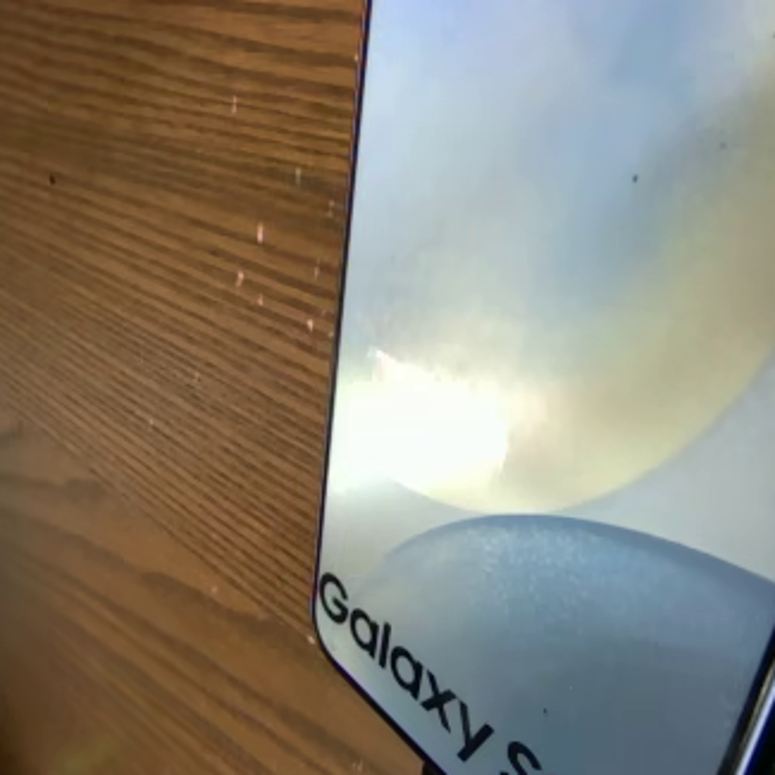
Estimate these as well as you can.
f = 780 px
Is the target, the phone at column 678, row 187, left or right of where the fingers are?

Right

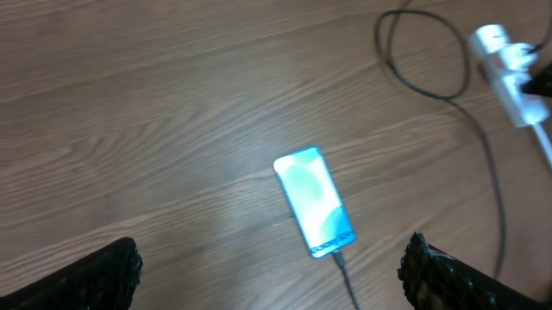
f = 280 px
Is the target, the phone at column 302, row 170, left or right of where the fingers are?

Right

